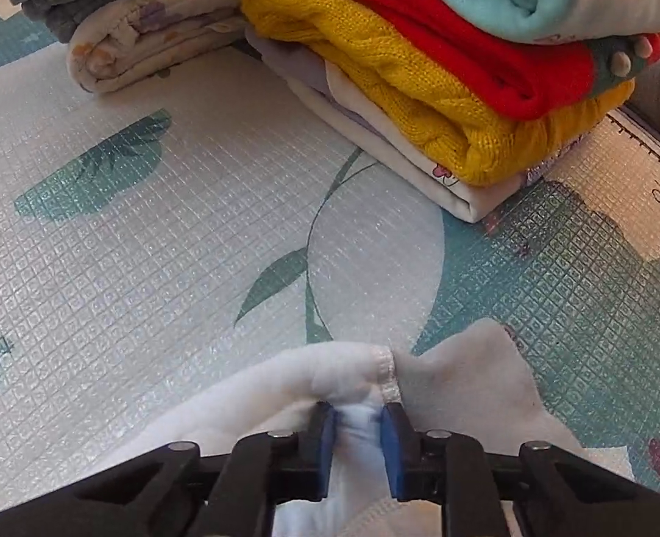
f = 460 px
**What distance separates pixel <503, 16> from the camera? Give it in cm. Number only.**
13.6

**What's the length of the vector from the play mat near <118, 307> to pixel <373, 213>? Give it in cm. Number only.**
13.2

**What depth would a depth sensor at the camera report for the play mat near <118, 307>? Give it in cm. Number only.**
19.0

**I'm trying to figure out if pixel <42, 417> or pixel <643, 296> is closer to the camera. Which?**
pixel <42, 417>

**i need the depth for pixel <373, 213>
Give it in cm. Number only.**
23.0

